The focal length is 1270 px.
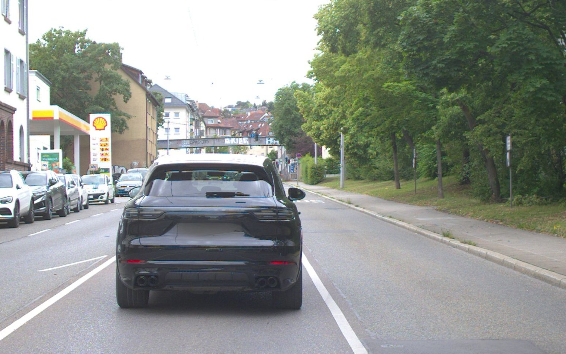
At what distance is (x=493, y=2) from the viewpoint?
2783 cm

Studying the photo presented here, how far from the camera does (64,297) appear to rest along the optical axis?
1460 cm

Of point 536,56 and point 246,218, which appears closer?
point 246,218

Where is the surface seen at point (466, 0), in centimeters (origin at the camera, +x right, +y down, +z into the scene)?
(422, -404, 2926)

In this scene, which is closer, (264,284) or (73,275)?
(264,284)

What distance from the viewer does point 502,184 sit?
39963 millimetres

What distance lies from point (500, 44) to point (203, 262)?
17.5 m

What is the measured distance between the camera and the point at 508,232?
27323mm

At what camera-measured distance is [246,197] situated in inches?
493

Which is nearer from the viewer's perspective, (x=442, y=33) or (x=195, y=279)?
(x=195, y=279)

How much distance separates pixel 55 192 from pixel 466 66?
16.6 metres

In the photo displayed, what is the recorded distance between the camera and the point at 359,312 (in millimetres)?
13548

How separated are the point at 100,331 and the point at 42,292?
381 cm

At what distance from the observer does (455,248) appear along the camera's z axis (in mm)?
24697

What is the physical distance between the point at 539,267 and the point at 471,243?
5948mm

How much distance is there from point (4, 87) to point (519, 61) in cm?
3074

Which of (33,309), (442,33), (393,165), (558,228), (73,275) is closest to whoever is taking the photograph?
(33,309)

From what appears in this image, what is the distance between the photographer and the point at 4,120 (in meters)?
53.5

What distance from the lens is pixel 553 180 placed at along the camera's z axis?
38814 mm

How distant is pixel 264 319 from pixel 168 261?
3.97 ft

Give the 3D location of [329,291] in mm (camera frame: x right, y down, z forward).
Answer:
(587, 1417, 15797)

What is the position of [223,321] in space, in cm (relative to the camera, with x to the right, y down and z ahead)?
(-59, 143, 1257)

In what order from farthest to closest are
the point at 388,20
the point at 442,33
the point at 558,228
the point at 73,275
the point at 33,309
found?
the point at 388,20, the point at 442,33, the point at 558,228, the point at 73,275, the point at 33,309
